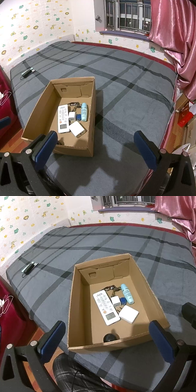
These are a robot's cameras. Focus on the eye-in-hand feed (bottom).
Input: Find the real distance, not the image one, between the small white plug charger at (116,302) and the light blue bottle at (127,294). Report lengths in centimeters.
Output: 5.1 cm.
Input: Looking at this photo, what's the depth of the light blue bottle at (127,294)? Report lengths in centimeters.
Output: 34.8 cm.
Input: the depth at the white remote at (105,307)? Report lengths in centimeters.
Output: 33.4 cm.
Input: How wide must the gripper open to fit around the white remote at (105,307)? Report lengths in centimeters.
Output: 4.8 cm.
Input: closer one? the small white plug charger at (116,302) / the open cardboard box at (144,281)
Output: The open cardboard box.
